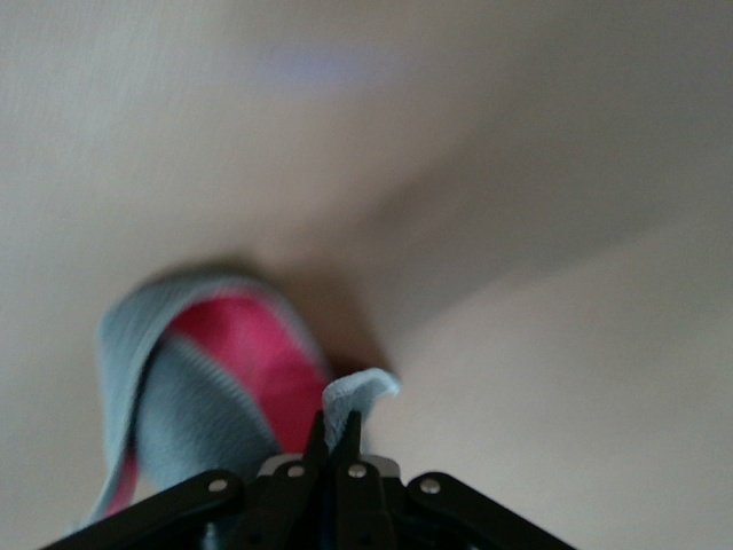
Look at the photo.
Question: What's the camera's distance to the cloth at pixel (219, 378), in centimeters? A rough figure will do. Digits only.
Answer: 16

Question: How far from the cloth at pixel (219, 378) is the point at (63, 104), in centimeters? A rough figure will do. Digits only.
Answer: 11

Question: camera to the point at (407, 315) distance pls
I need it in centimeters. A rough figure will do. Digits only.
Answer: 21

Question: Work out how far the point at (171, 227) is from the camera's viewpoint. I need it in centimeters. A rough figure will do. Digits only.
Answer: 18

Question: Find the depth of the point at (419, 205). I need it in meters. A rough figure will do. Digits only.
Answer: 0.18

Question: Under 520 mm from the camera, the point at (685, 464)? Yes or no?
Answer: yes

